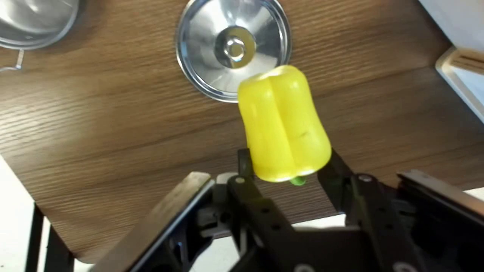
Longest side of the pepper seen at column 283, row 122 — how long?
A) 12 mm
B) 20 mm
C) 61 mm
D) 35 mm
C
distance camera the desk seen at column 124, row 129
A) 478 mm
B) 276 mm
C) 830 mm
B
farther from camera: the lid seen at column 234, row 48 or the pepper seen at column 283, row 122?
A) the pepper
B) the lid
B
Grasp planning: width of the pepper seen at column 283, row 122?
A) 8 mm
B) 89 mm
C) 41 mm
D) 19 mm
C
